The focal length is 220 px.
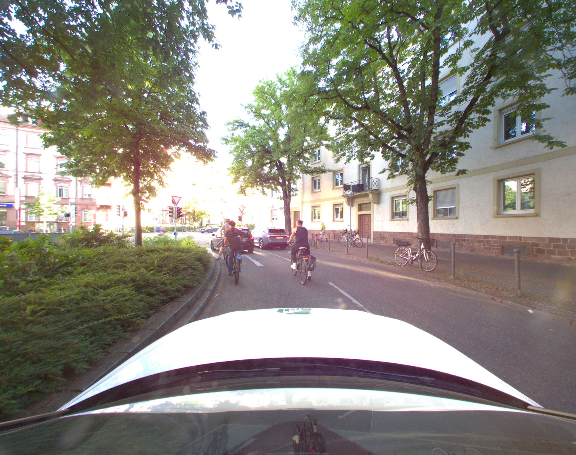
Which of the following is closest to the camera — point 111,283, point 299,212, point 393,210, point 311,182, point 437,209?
point 111,283

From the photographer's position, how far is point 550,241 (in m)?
7.78

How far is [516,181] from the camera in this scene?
29.3 feet

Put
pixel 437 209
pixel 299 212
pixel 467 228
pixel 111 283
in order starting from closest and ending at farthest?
pixel 111 283 → pixel 467 228 → pixel 437 209 → pixel 299 212

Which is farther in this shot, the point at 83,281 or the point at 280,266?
the point at 280,266

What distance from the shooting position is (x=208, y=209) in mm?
51754

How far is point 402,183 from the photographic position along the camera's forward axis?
46.9ft

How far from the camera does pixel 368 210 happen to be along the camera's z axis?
669 inches

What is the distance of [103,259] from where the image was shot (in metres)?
4.91

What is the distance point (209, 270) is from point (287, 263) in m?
3.39

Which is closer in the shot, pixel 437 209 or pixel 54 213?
pixel 437 209

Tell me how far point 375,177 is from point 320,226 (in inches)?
293

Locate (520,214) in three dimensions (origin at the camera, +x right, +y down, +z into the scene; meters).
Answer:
(9.15, -0.45, 8.63)

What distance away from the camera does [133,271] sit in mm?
3758

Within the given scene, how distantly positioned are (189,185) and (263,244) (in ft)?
151

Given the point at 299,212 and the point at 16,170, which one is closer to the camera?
the point at 299,212

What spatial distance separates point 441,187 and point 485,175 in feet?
6.87

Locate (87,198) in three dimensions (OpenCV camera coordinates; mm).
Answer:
(-32851, -4393, 34511)

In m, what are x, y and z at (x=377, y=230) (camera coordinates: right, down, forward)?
(6.43, 0.32, 16.26)

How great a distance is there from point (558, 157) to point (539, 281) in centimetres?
524

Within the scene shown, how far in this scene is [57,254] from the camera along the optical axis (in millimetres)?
4539

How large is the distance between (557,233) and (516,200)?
1892mm

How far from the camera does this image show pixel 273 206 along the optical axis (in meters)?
23.7
